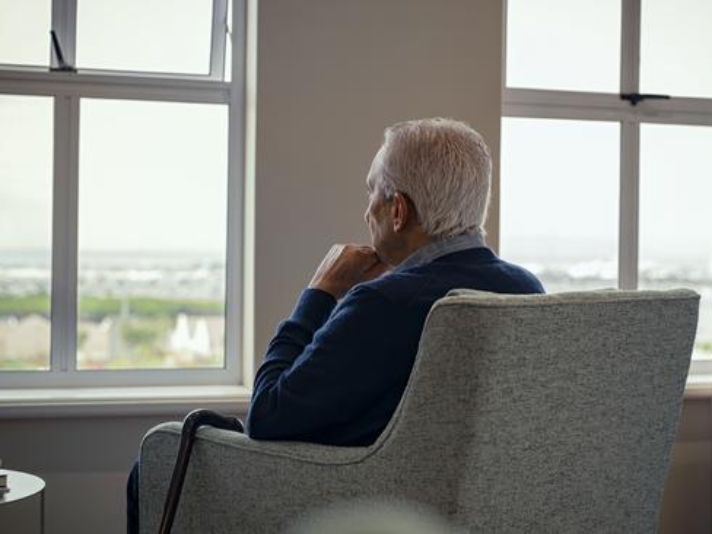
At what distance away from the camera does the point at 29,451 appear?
10.5 feet

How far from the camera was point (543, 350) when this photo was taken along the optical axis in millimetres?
1755

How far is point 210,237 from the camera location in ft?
11.7

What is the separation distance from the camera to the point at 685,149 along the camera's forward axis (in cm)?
400

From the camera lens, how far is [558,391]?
5.87 ft

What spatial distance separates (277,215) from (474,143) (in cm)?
132

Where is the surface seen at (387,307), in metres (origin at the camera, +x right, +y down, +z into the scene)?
(0.05, 0.07, 1.89)

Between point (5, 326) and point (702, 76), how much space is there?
253 centimetres

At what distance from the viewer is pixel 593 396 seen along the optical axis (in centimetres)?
183

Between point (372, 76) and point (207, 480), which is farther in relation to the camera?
point (372, 76)

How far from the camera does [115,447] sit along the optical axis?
129 inches

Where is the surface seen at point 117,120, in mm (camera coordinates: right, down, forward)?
(-741, -456, 3519)

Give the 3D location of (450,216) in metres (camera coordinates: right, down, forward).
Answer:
(0.17, -0.09, 2.09)

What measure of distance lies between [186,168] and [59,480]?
3.36 feet

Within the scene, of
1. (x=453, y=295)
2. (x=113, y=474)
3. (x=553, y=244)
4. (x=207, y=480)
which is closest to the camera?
(x=453, y=295)

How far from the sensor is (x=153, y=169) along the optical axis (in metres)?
3.55

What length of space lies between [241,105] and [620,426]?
6.71 feet

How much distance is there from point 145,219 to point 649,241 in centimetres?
176

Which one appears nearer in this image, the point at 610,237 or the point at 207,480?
the point at 207,480

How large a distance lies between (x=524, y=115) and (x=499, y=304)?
2.24 metres

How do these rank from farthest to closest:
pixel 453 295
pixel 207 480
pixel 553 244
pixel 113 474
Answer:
pixel 553 244 → pixel 113 474 → pixel 207 480 → pixel 453 295

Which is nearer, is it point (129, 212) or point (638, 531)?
point (638, 531)

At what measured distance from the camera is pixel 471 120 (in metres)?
3.50
